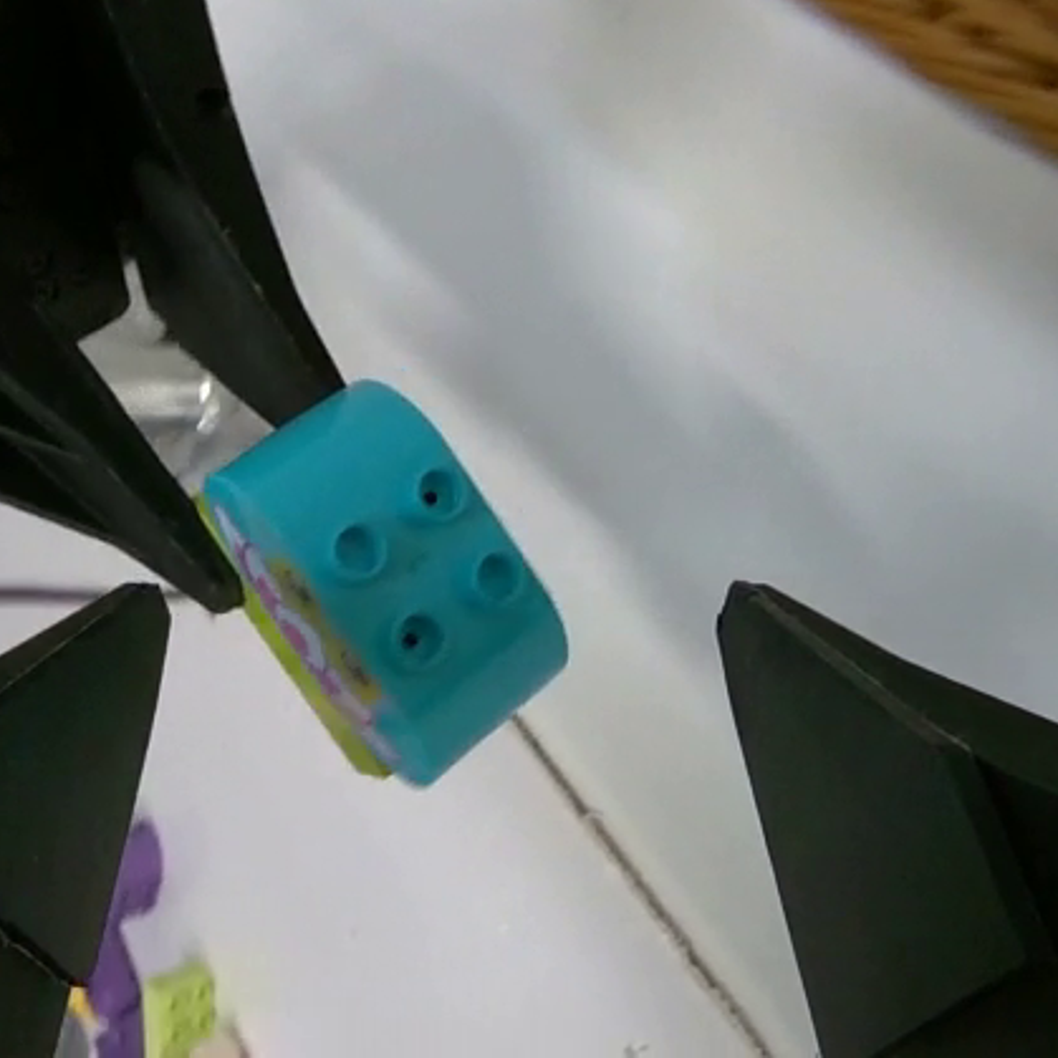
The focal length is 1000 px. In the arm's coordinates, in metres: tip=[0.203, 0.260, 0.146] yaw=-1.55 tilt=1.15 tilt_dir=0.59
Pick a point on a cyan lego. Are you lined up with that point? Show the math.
Cyan lego: at (354, 496)
Going straight down, the gripper lands at: (480, 604)
Error right in the picture ≈ -0.010 m
Error up in the picture ≈ 0.017 m
Picture right, in the arm's axes = (cos(yaw), sin(yaw)) = (cos(-1.55), sin(-1.55)) = (0.021, -1.000)
Picture up, in the arm's axes = (-sin(yaw), cos(yaw)) = (1.000, 0.021)
Move = error right × picture right + error up × picture up = -0.010 × (0.021, -1.000) + 0.017 × (1.000, 0.021) = (0.017, 0.010) m
New position = tip + move = (0.203, 0.260) + (0.017, 0.010) = (0.220, 0.270) m
Distance to move = √(0.017² + 0.010²) = 0.01972 m
Lined up (within 0.02 m)? 0.01972 < 0.02, so yes
